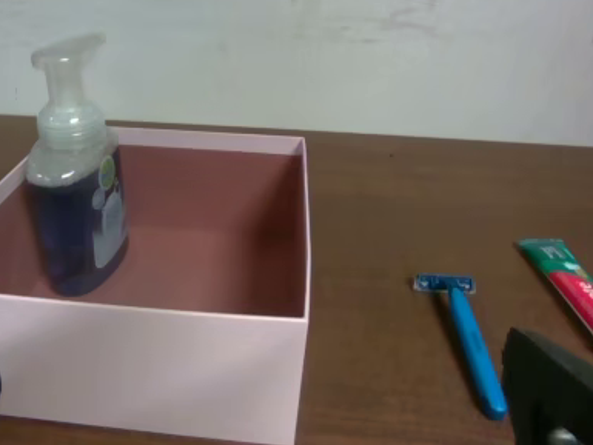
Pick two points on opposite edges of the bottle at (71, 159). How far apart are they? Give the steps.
Physical size ≈ 17.3 cm
Endpoints: (59, 44), (87, 293)
Apparent size = √((87 - 59)² + (293 - 44)²) = 251 px
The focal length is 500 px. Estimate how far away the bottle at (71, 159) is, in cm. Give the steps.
Depth = focal length · physical size / apparent size = 500 · 17.3 / 251 = 34.5 cm
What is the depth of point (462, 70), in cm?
57.5
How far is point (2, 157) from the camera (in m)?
0.552
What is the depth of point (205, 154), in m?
0.391
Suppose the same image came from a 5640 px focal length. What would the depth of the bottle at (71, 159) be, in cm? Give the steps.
Depth = focal length · physical size / apparent size = 5640 · 17.3 / 251 = 388.7 cm
